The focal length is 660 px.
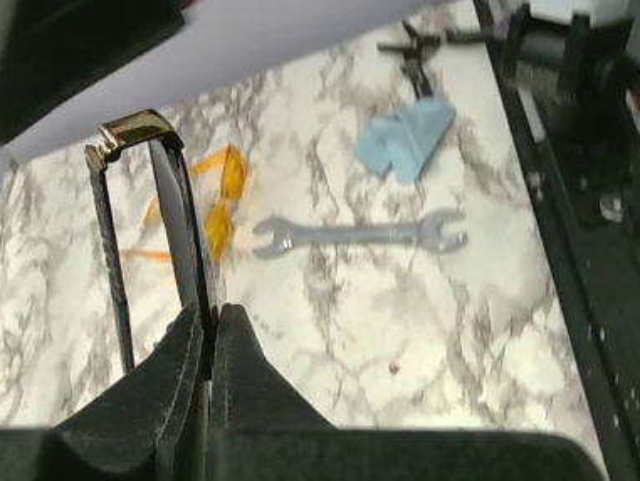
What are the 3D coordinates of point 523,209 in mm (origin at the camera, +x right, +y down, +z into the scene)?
(180, -28, 611)

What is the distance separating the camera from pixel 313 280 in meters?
0.66

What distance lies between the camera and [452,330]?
572 mm

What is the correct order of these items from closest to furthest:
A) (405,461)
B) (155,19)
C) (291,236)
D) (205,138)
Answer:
(405,461) < (155,19) < (291,236) < (205,138)

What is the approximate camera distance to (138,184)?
2.779ft

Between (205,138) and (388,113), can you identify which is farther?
(205,138)

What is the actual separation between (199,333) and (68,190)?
33.84 inches

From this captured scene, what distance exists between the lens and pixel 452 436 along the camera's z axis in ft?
0.11

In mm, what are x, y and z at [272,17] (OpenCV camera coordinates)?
(-62, -287, 846)

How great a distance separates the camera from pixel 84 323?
29.38 inches

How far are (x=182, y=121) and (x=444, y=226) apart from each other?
0.42 metres

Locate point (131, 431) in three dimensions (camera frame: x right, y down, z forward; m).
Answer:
(-0.023, 0.023, 0.077)

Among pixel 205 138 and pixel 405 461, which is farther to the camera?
pixel 205 138

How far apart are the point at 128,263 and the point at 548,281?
46.5cm

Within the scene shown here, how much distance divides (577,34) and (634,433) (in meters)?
0.28

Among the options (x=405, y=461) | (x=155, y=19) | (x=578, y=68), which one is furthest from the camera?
(x=578, y=68)

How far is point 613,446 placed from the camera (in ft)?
1.57

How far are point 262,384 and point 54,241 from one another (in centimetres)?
83.5

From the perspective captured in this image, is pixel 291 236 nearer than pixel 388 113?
Yes

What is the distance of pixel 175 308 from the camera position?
2.310 feet

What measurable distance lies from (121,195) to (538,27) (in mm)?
549

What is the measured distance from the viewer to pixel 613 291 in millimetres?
539

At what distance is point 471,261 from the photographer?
60.2cm
